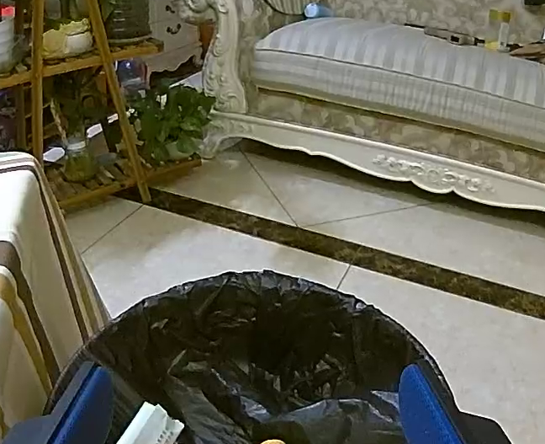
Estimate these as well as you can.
The spot at column 4, row 243 has a depth from the camera of 0.3m.
In camera coordinates, the spot at column 341, row 177 has a depth of 1.7m.
The nearer to the camera, of the spot at column 457, row 205 and the spot at column 423, row 319, is the spot at column 423, row 319.
